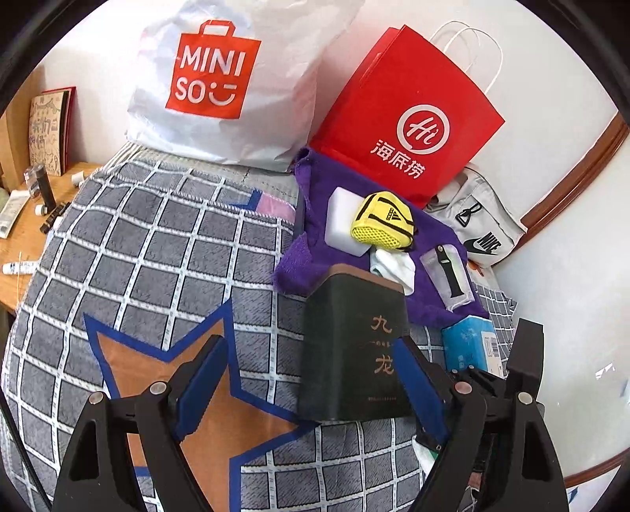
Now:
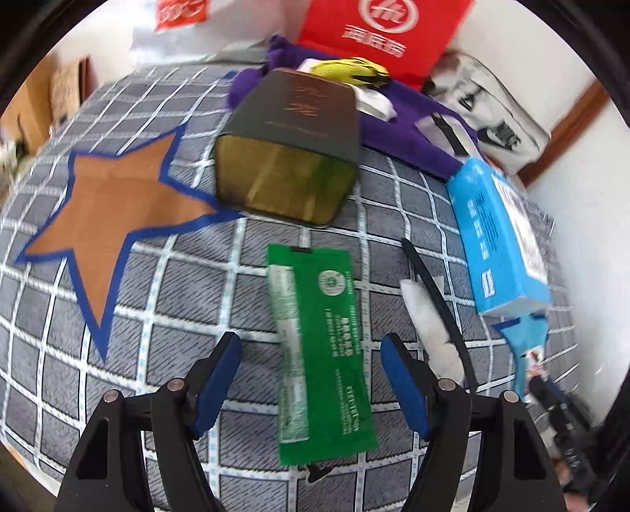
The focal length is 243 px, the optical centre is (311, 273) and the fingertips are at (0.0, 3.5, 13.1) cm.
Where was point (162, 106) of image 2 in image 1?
[190, 255]
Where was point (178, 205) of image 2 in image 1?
[263, 423]
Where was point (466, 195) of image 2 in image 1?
[458, 348]
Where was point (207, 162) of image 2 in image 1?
[277, 375]
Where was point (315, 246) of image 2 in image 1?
[366, 435]
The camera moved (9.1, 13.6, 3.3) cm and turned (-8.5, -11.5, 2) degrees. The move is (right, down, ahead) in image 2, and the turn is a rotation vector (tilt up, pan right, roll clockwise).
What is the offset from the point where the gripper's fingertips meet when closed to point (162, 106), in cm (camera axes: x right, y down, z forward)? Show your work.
In image 1: (190, 255)
Lens distortion: too large to triangulate
Depth ≈ 17.6 cm
Right of the camera ≈ -15.9 cm
Down from the camera ≈ -17.9 cm
From the fingertips = (right, down, depth) - fingertips = (-15.9, -17.9, 17.6) - (0.0, 3.5, 13.1) = (-15.9, -21.4, 4.5) cm
If I closed now, would that point be between the fingertips? no
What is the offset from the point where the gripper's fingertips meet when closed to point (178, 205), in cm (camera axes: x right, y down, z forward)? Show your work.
In image 1: (263, 423)
Lens distortion: too large to triangulate
Depth ≈ 14.1 cm
Right of the camera ≈ -8.9 cm
Down from the camera ≈ -4.6 cm
From the fingertips = (right, down, depth) - fingertips = (-8.9, -4.6, 14.1) - (0.0, 3.5, 13.1) = (-8.9, -8.1, 1.0) cm
If I closed now, would that point be between the fingertips? no
